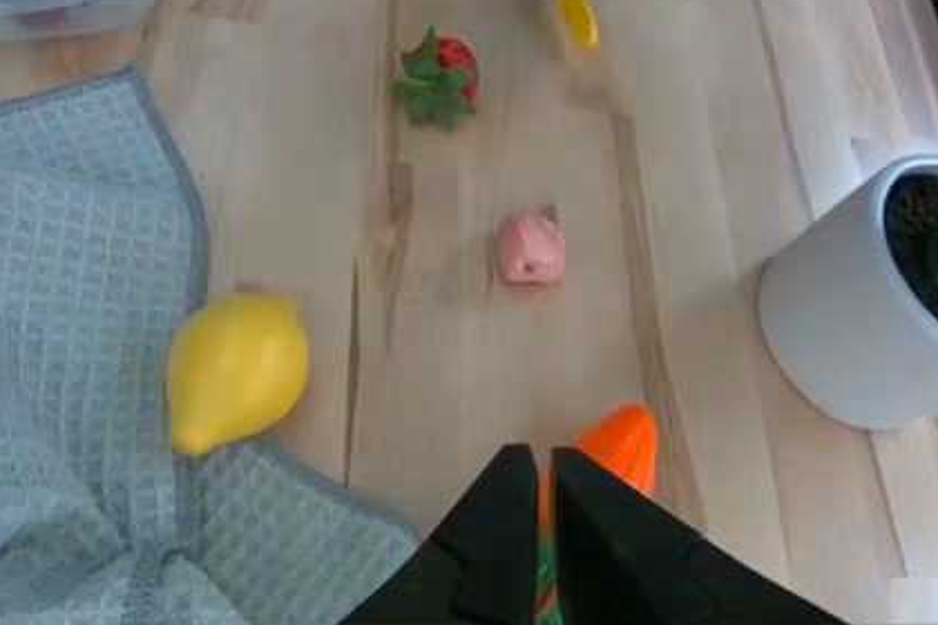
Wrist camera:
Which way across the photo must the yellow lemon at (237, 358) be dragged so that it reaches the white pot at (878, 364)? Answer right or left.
Right

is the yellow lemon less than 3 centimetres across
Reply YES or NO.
NO

